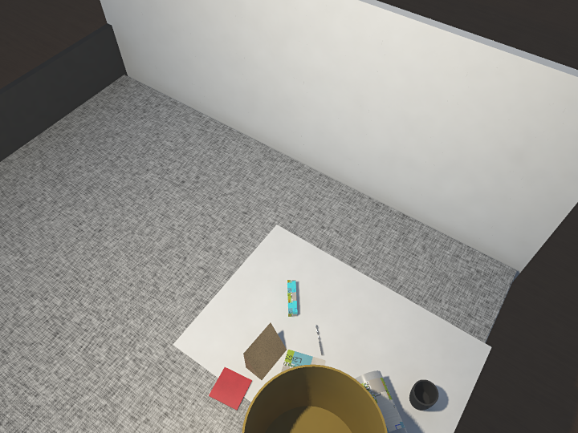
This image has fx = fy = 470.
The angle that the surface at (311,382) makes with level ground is 87 deg.
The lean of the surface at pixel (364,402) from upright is 1 deg.
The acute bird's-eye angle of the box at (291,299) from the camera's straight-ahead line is 3 deg.
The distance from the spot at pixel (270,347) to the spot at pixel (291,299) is 5.1 in.
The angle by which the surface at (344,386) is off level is 89 deg.
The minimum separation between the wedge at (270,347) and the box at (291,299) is 2.5 in.
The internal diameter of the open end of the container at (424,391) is 1.8 in.
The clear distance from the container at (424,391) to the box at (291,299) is 11.3 in.
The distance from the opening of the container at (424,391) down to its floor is 1.9 in.
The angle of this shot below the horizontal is 54 deg.
